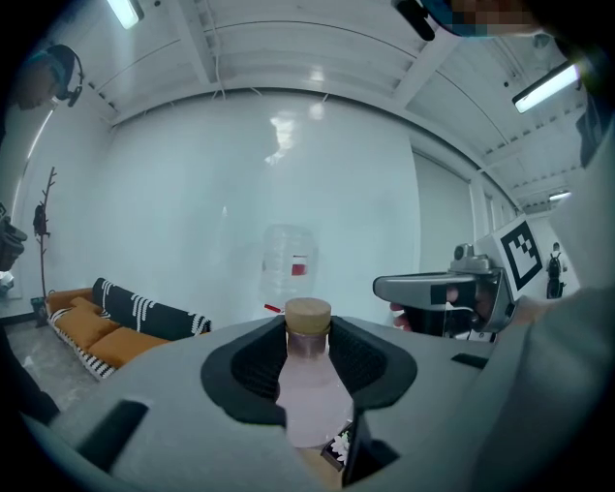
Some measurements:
How far off is point (355, 138) from whoever took this picture in metres? Leave out the unit.
Answer:
1.11
Tell me how far into the scene point (341, 262) sits, measured from the camera. Report lengths in metres. Leave out the unit.
Answer:
1.03
What's the z-distance of point (394, 146) from the camera in metres? Leave out the unit.
Answer:
1.16
please estimate depth for point (342, 255)
Report lengths in metres. Leave out the unit.
Answer:
1.04
dist point (394, 146) to point (341, 262) in metres? Leave out the unit.
Answer:
1.29
Quick one: depth of point (314, 147) in metres? Leave out the unit.
Answer:
1.06
Taking 0.6 meters as the threshold, is point (285, 176) beyond it from the camera?
Answer:
yes
Looking at this photo, what's the depth of point (366, 257) in metres? Leave out the unit.
Answer:
1.05
